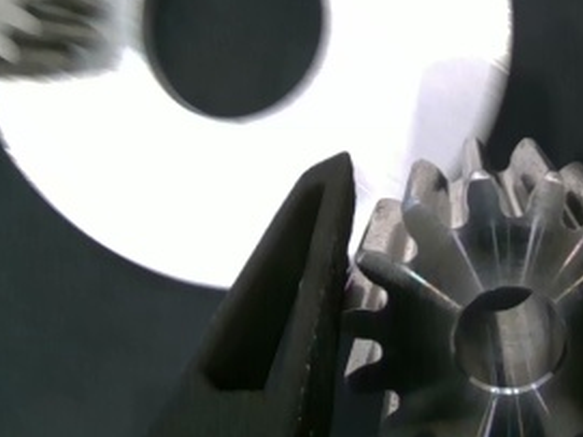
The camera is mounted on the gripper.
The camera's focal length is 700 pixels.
Q: For this image, determine the depth of the spot at (x=476, y=323). I need it in inches. Roughly is fine. Tell me briefly.
A: The depth of the spot at (x=476, y=323) is 4 inches.
Q: Give me the range from the camera to the larger gear near (x=502, y=330). I need it in inches. Roughly is fine. Use a full sentence.
A: The larger gear near (x=502, y=330) is at a depth of 4 inches.
Q: Estimate the true distance between the larger gear near (x=502, y=330) and the spot at (x=106, y=186). I need it in inches. Roughly is fine. Use a full sentence.
A: The straight-line distance between the larger gear near (x=502, y=330) and the spot at (x=106, y=186) is 5 inches.
Q: Guess how far the spot at (x=437, y=205) is from the lens. I need it in inches. Roughly is fine. Use a full sentence.
A: The photo places the spot at (x=437, y=205) at a depth of 4 inches.
Q: What's the depth to the spot at (x=106, y=186)? I need it in inches. Roughly is fine. Tell me briefly.
A: The depth of the spot at (x=106, y=186) is 8 inches.
